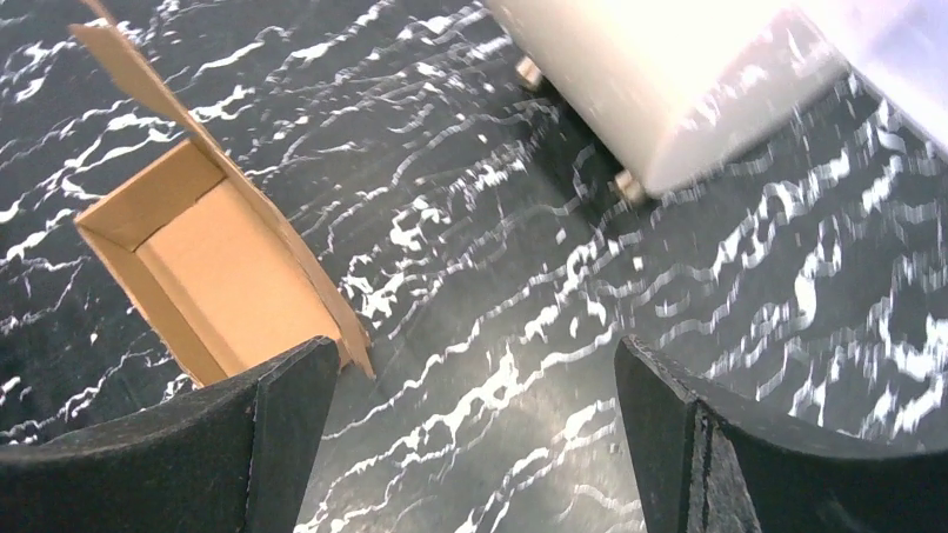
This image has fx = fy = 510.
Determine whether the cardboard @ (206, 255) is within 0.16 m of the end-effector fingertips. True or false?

false

